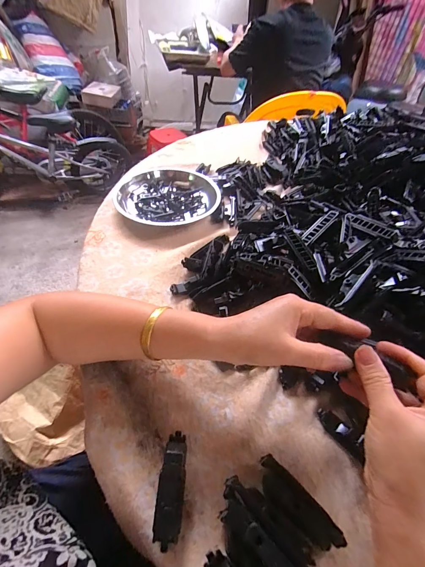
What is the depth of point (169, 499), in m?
0.229
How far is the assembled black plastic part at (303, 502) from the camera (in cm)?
23.6
